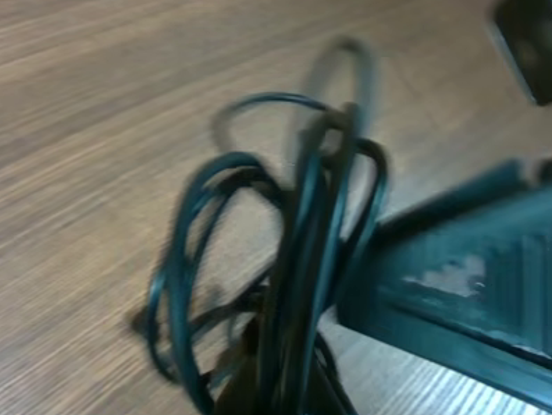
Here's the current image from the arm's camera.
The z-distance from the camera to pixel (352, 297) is 11.5 centimeters.
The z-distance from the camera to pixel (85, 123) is 31.2 centimeters.
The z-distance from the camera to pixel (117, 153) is 31.3 centimeters.
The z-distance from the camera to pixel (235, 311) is 30.6 centimeters.
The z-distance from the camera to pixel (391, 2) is 48.2 centimeters.
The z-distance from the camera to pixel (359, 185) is 37.8 centimeters.
